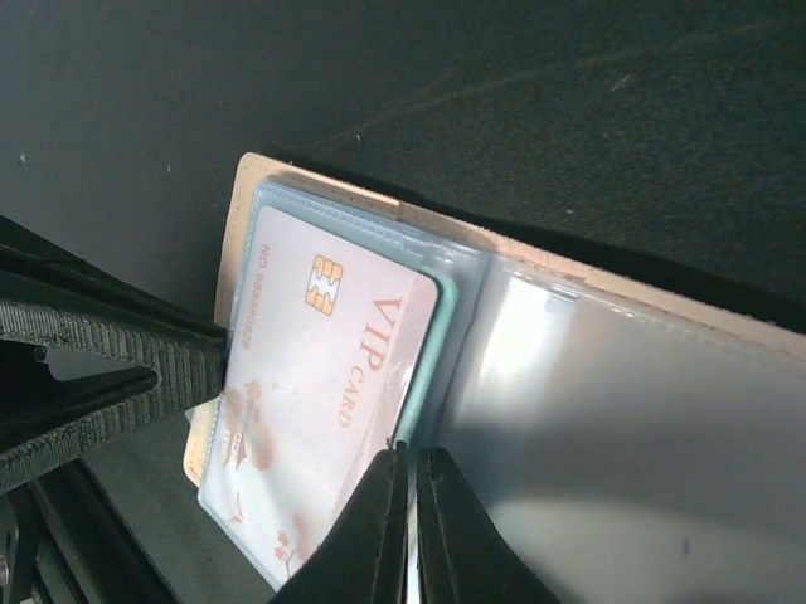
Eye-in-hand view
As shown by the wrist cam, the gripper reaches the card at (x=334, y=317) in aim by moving up.
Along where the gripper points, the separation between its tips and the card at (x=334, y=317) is 0.8 inches.
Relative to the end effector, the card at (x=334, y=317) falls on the left.
